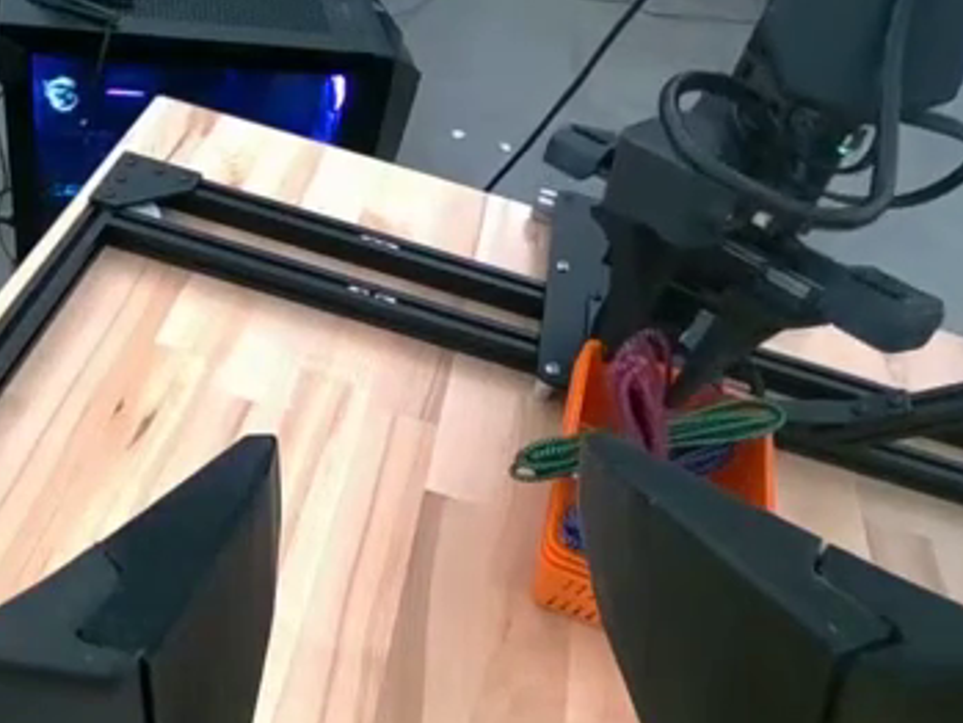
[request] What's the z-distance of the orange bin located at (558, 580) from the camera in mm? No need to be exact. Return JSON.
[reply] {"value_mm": 450}
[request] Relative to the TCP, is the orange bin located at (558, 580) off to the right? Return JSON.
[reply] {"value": true}
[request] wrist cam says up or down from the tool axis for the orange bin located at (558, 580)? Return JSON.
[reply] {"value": "down"}
